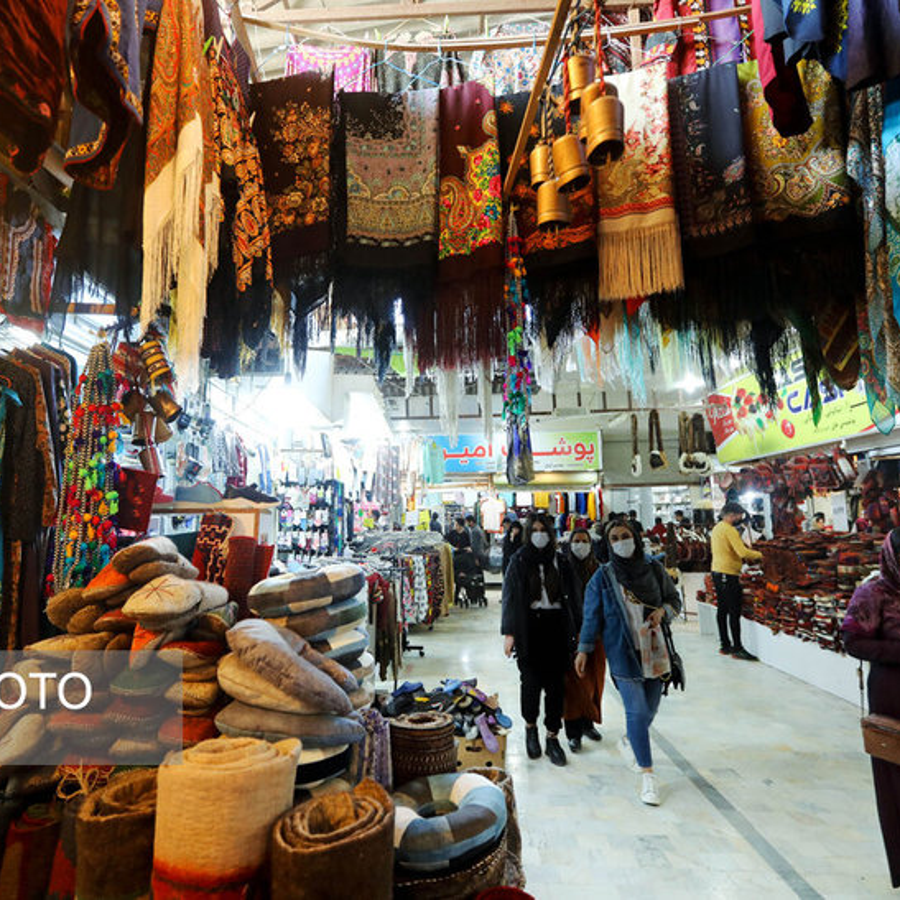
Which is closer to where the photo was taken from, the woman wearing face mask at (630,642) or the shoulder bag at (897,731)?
The shoulder bag
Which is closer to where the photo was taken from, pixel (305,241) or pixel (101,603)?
Pixel (101,603)
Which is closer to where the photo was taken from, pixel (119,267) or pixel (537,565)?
Pixel (119,267)
